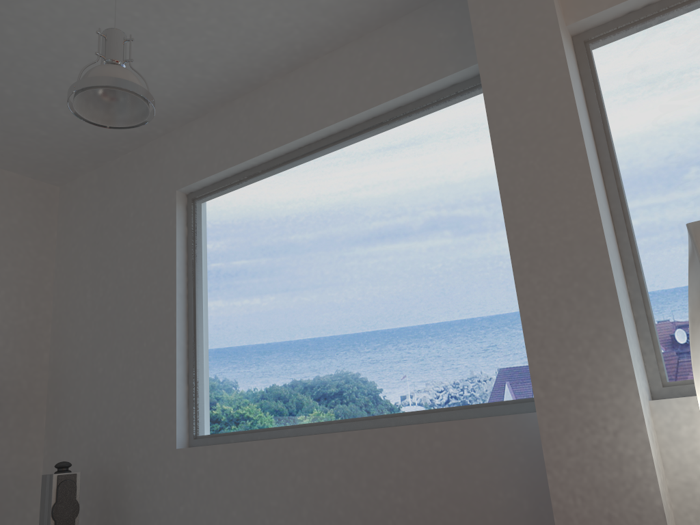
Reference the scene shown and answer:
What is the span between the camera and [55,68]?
3.74 meters

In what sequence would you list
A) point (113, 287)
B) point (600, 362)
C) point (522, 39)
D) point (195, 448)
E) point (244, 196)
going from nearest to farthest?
point (600, 362), point (522, 39), point (195, 448), point (244, 196), point (113, 287)

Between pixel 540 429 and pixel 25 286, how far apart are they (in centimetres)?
416

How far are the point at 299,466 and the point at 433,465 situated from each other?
82 centimetres

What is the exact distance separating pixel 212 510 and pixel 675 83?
3354 millimetres

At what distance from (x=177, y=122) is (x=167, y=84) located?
1.61ft

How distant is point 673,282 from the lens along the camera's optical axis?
260cm

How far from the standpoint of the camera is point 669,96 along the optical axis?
9.06 ft

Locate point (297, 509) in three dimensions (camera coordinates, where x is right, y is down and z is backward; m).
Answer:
(-0.28, 1.34, -3.28)

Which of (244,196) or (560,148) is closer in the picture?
(560,148)

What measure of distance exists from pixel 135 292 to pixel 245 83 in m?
1.70

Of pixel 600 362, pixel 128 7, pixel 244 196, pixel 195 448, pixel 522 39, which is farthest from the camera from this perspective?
pixel 244 196

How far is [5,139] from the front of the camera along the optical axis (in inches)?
176

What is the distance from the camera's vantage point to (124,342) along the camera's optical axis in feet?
14.4

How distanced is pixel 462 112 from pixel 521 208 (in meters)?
0.89

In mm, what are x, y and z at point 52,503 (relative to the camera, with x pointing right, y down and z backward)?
(-1832, 1487, -3740)

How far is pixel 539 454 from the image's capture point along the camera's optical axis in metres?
2.65

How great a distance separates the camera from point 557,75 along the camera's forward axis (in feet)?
8.97

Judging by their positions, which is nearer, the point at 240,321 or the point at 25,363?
the point at 240,321

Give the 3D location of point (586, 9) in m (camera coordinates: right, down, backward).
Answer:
(1.14, -1.23, -2.93)

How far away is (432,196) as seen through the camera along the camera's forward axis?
3350mm

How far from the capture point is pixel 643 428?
2.27 meters
